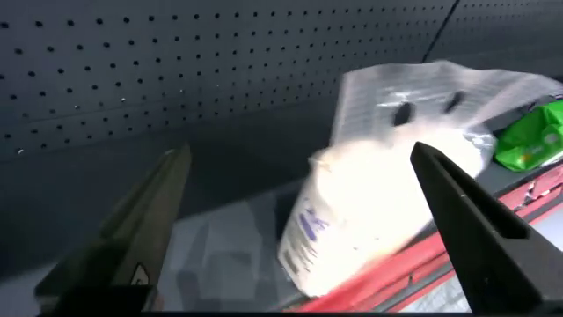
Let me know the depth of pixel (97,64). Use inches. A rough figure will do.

The camera is 13 in from pixel (97,64).

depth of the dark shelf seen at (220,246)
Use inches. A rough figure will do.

I'd say 13 in.

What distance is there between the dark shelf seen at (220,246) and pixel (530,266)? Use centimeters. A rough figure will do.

It's about 29 cm.

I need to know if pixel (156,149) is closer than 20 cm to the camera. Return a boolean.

false

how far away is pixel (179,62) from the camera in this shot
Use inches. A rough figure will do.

I'd say 15 in.

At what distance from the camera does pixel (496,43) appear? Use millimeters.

It's about 691 mm away.

